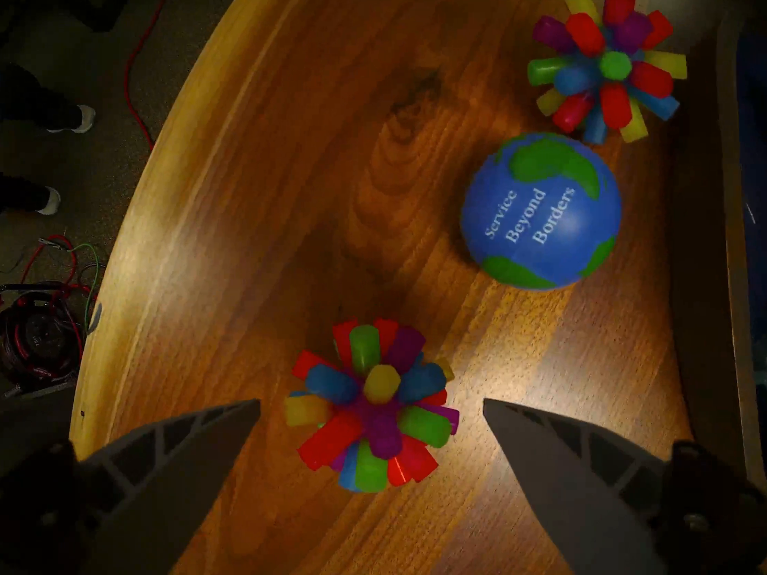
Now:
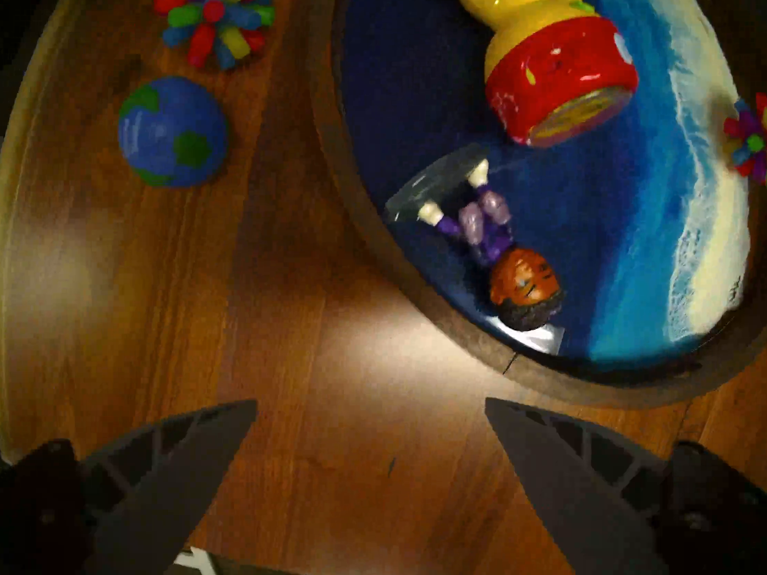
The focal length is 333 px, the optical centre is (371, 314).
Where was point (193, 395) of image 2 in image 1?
[419, 532]
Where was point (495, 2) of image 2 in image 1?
out of view
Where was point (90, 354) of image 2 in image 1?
[278, 452]
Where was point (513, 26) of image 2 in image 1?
out of view
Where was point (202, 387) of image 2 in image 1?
[436, 525]
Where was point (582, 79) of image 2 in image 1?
out of view
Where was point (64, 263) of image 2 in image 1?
[267, 324]
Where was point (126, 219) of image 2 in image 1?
[388, 293]
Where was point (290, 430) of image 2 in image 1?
out of view
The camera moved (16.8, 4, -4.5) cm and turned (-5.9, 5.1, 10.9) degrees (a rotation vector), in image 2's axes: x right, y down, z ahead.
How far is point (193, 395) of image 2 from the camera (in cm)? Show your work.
In image 1: (419, 532)
Lens distortion: too large to triangulate
Estimated depth ≈ 24.3 cm
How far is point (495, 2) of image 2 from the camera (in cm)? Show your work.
In image 1: out of view, so can't triangulate
Estimated depth ≈ 14.6 cm
